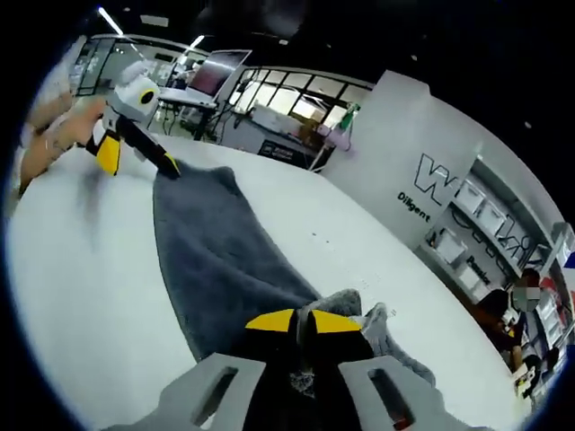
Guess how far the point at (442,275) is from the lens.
I'd estimate 182.7cm.
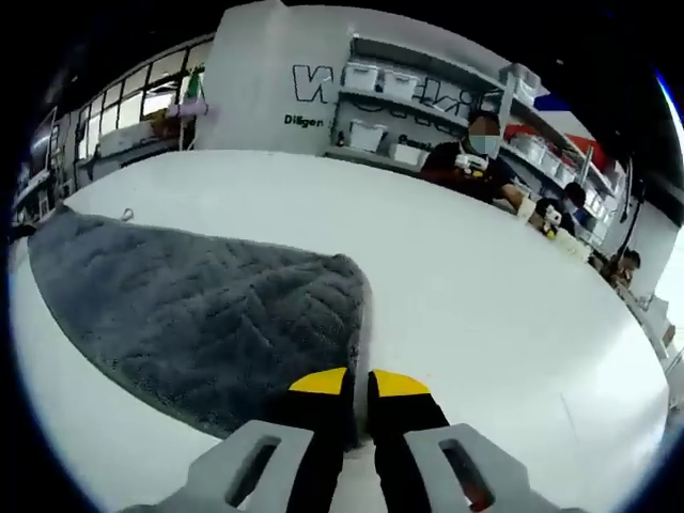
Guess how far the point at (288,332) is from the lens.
I'd estimate 13.1cm.
